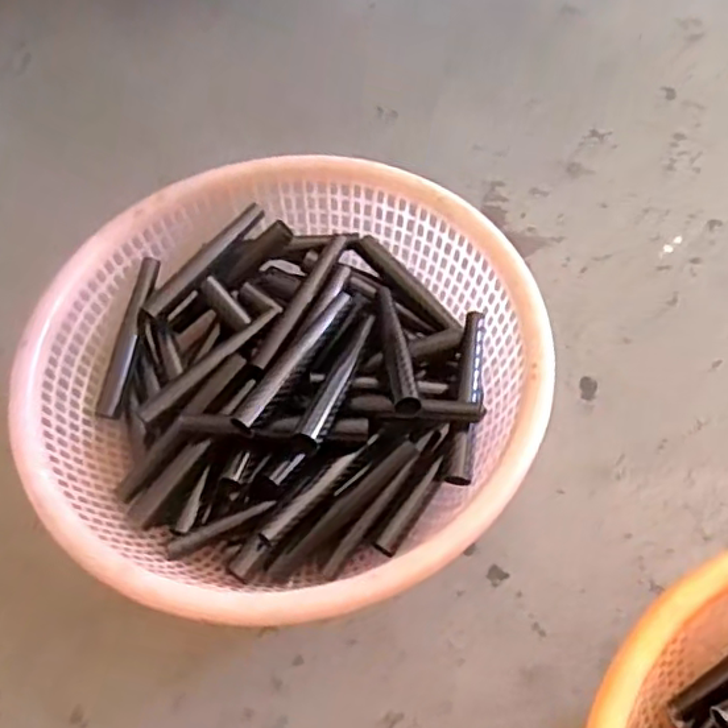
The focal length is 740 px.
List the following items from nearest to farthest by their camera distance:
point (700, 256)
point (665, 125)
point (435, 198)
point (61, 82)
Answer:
point (435, 198)
point (700, 256)
point (665, 125)
point (61, 82)

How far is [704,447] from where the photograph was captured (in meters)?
0.65

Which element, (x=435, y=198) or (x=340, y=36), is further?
(x=340, y=36)

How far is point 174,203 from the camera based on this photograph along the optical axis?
66.9 centimetres

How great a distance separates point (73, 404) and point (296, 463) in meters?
0.19

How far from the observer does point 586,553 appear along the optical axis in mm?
607

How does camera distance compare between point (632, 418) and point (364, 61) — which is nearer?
point (632, 418)

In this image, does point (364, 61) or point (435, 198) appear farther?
point (364, 61)

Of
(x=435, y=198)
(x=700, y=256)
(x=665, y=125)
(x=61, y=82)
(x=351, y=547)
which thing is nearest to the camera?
(x=351, y=547)

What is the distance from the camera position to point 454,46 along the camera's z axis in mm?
971

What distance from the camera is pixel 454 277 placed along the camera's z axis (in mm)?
666

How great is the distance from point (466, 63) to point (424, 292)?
0.42 meters

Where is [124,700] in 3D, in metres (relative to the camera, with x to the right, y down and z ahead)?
(-0.181, 0.255, 0.562)

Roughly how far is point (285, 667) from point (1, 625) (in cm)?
23.6

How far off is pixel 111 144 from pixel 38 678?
0.60 meters

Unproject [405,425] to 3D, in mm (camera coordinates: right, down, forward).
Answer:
(35, 51, 618)

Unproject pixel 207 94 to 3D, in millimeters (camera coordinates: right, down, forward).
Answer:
(-193, -333, 917)

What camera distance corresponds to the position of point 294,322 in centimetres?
64.4

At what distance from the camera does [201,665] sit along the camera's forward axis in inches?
22.47

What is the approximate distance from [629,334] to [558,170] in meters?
0.22

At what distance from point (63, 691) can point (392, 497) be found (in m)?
0.29

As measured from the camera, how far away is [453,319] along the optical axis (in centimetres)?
65.9

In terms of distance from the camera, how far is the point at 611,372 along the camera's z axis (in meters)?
0.69
